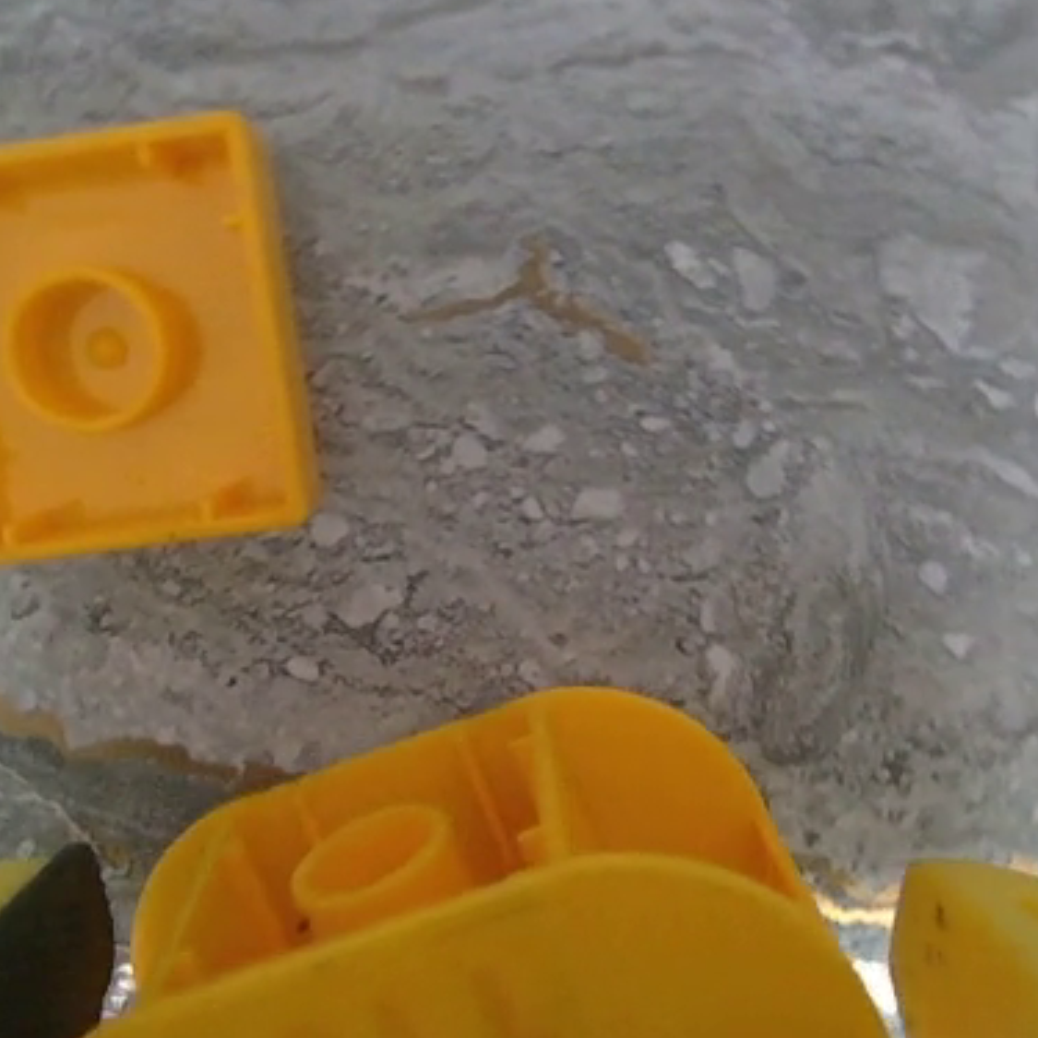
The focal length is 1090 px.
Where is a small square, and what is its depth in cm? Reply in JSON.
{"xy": [78, 294], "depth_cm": 8.8}
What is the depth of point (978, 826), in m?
0.103
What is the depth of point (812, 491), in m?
0.098
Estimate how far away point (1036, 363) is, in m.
0.096
